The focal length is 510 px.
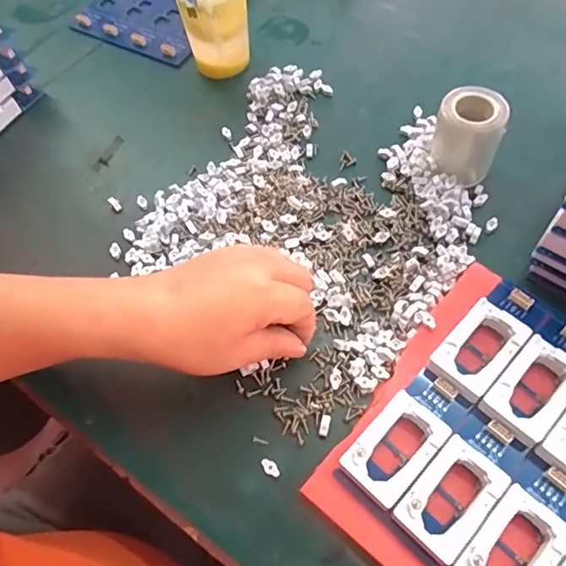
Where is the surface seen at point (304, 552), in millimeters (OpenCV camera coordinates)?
(13, 164, 310)

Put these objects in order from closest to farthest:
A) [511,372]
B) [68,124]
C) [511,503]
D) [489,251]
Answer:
[511,503], [511,372], [489,251], [68,124]

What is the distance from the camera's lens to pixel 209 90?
0.529 meters

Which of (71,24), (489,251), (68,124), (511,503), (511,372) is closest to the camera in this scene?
(511,503)

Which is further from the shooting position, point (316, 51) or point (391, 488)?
point (316, 51)

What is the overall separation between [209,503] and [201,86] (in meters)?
0.402

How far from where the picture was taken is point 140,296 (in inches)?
12.01

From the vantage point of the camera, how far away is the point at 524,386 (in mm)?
339

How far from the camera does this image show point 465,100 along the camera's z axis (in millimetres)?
406

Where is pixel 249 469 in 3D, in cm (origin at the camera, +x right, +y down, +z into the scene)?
(-2.2, 12.3, 33.8)

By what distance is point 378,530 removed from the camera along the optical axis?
0.306m

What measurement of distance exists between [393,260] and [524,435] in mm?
154

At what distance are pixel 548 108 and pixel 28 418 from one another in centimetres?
101.7

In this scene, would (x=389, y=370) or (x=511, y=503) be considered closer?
(x=511, y=503)

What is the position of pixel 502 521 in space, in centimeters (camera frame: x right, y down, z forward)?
(12.4, 13.5, 29.0)

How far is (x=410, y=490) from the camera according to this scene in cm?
29.9

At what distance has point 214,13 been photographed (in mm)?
472

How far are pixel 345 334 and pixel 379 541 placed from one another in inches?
5.48

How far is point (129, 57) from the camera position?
570mm

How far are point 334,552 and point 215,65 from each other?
1.457 feet

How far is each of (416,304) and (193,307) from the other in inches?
6.76

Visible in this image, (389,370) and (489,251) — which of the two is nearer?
(389,370)

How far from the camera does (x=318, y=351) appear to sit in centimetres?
37.2
